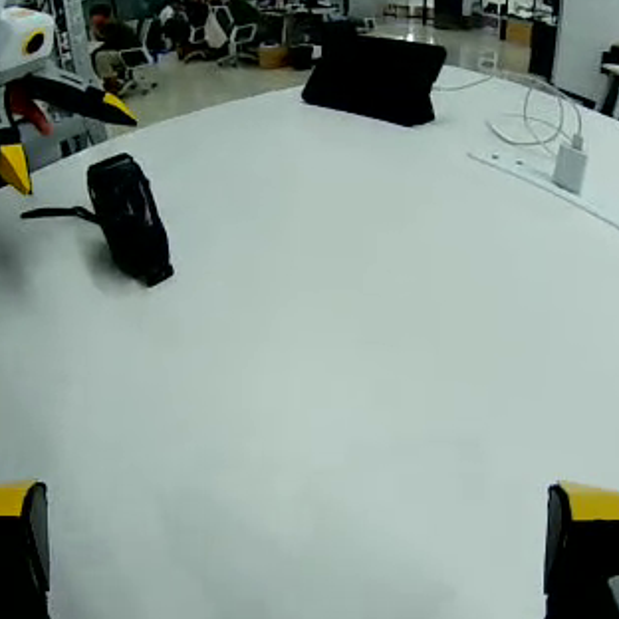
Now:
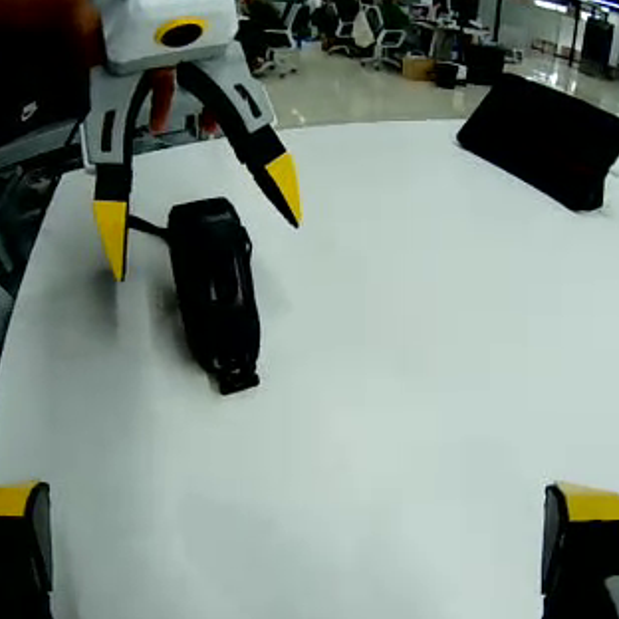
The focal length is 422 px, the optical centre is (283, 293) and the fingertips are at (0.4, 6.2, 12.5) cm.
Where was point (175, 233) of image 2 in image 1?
[91, 185]
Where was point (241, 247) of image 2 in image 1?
[141, 176]
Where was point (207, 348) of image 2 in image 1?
[133, 264]
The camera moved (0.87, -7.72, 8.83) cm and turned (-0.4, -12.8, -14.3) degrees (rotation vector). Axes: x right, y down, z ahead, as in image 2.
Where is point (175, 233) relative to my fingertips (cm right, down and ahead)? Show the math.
Same point in image 1: (91, 185)
Lens distortion: too large to triangulate
Depth by eye ≈ 23.1 cm
Right of the camera ≈ -6.1 cm
Down from the camera ≈ -3.4 cm
From the fingertips = (right, down, depth) − fingertips = (-6.1, -3.4, 23.1) − (0.4, 6.2, 12.5) = (-6.5, -9.6, 10.6) cm
Is that point where the fingertips would close? no
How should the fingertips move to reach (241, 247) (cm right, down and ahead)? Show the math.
Same point in image 1: (141, 176)
Lens distortion: too large to triangulate
Depth by eye ≈ 23.2 cm
Right of the camera = (x − centre x) × depth ÷ focal length = (241 − 283) × 23.2 ÷ 422 = -2.3 cm
Down from the camera = (y − centre y) × depth ÷ focal length = (247 − 293) × 23.2 ÷ 422 = -2.5 cm
From the fingertips = (right, down, depth) − fingertips = (-2.3, -2.5, 23.2) − (0.4, 6.2, 12.5) = (-2.7, -8.7, 10.7) cm
Is that point where the fingertips would close? no
